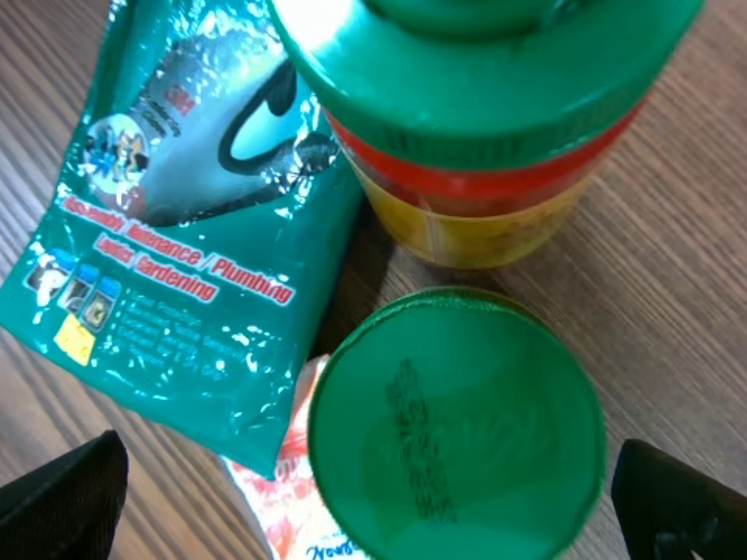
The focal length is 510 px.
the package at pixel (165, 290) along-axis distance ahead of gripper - 8.9 cm
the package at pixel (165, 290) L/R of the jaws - left
